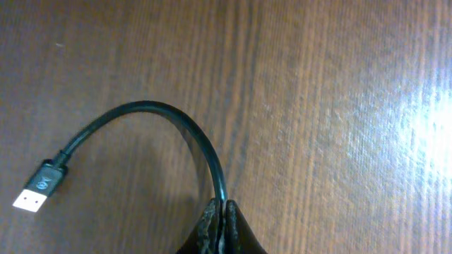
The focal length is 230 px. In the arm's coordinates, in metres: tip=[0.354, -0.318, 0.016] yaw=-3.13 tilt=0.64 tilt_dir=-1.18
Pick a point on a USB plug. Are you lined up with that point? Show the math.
USB plug: pixel (47, 177)
Where the gripper would land if it went straight down: (236, 201)
Error right in the image ~ -0.120 m
Error up in the image ~ 0.008 m
Image right, in the arm's axes = (cos(yaw), sin(yaw)) = (cos(-3.13), sin(-3.13)) = (-1.000, -0.012)
Image up, in the arm's axes = (-sin(yaw), cos(yaw)) = (0.012, -1.000)
Move = error right * image right + error up * image up = -0.120 * (-1.000, -0.012) + 0.008 * (0.012, -1.000) = (0.120, -0.007) m
Target = tip + move = (0.354, -0.318) + (0.120, -0.007) = (0.474, -0.325) m
Distance to move = sqrt(0.120**2 + (-0.007)**2) = 0.120 m
Lined up (within 0.02 m)? 0.120 >= 0.02, so no
